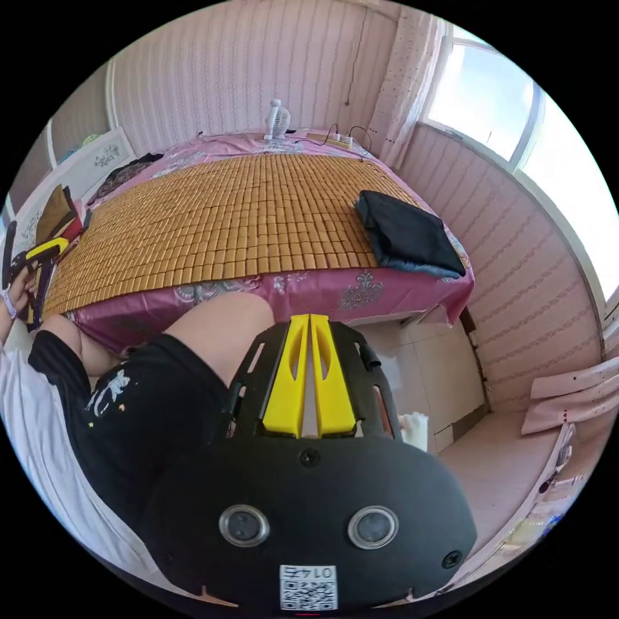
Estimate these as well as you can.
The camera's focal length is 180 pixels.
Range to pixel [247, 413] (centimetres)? 6.0
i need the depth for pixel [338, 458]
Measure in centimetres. 4.3
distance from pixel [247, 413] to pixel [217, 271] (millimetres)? 345
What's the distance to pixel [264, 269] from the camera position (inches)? 13.6
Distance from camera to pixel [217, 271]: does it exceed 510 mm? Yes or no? No.
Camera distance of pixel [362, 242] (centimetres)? 40.4
